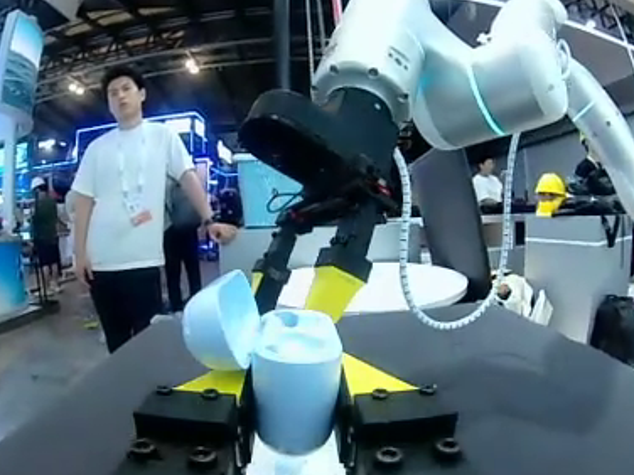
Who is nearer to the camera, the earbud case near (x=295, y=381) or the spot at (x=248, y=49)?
the earbud case near (x=295, y=381)
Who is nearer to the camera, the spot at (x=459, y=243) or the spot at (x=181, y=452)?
the spot at (x=181, y=452)
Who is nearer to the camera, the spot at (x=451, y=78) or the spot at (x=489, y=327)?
the spot at (x=451, y=78)
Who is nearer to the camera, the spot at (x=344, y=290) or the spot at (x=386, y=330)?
the spot at (x=344, y=290)
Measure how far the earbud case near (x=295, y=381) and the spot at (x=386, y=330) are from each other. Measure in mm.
495 mm
